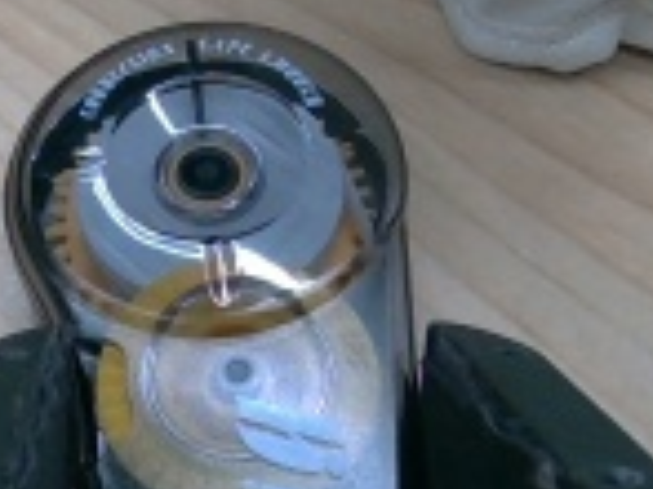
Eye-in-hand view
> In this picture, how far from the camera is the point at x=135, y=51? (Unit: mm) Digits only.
114
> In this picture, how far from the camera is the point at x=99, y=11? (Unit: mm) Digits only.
156
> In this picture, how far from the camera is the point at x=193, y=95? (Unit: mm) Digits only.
109
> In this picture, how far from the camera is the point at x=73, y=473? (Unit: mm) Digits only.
86
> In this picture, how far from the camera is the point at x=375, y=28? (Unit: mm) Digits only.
156
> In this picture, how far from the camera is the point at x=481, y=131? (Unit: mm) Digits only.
144
